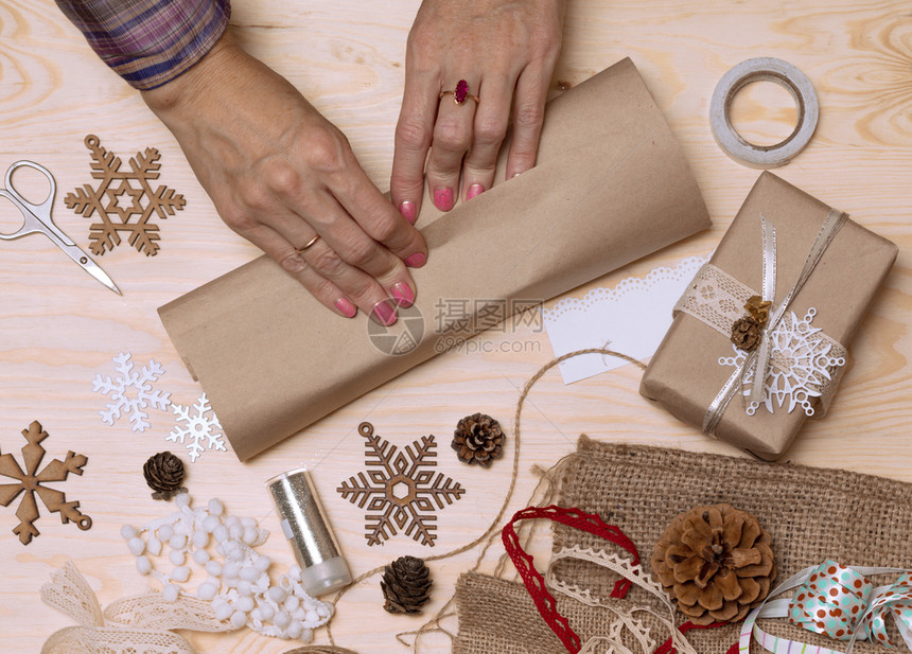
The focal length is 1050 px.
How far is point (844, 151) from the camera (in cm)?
54.0
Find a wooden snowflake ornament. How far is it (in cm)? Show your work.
Pixel: (400, 489)
Edge pixels: (361, 423), (433, 545)
Size in the image = √((433 − 361)² + (545 − 423)²) = 142 px
Actual size ≈ 7.1 cm
Distance = focal length × actual size ÷ size in the image = 1050 × 7.1 ÷ 142 = 52.5 cm
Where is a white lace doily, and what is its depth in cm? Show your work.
Pixel: (618, 318)
Edge pixels: (555, 354), (707, 259)
Size in the image = √((707 − 555)² + (354 − 259)²) = 179 px
Actual size ≈ 9.2 cm
Distance = focal length × actual size ÷ size in the image = 1050 × 9.2 ÷ 179 = 54.0 cm
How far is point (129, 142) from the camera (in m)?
0.55
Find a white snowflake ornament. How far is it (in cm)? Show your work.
Pixel: (792, 365)
Edge pixels: (750, 414), (822, 330)
Size in the image = √((822 − 750)² + (414 − 330)²) = 111 px
Actual size ≈ 5.2 cm
Distance = focal length × actual size ÷ size in the image = 1050 × 5.2 ÷ 111 = 49.2 cm
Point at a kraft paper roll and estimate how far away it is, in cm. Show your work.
Pixel: (469, 259)
Edge pixels: (206, 390), (677, 144)
Size in the image = √((677 − 206)² + (390 − 144)²) = 531 px
Actual size ≈ 25.5 cm
Distance = focal length × actual size ÷ size in the image = 1050 × 25.5 ÷ 531 = 50.4 cm
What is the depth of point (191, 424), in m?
0.54
